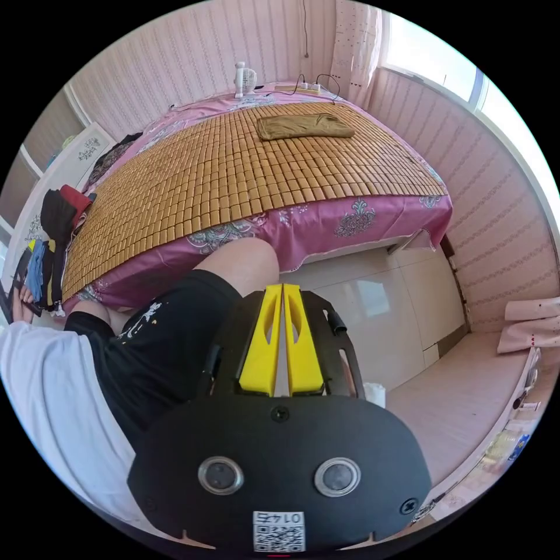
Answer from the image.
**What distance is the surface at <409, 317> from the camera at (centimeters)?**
Roughly 72.8 centimeters.

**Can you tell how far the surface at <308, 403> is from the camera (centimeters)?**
4.7 centimeters from the camera.

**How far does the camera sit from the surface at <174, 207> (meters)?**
Depth: 0.342 meters.

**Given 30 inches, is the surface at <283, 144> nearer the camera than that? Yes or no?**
yes

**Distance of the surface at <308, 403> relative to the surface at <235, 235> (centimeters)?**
I'd say 35.4 centimeters.

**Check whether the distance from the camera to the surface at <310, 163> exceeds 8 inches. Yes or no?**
yes

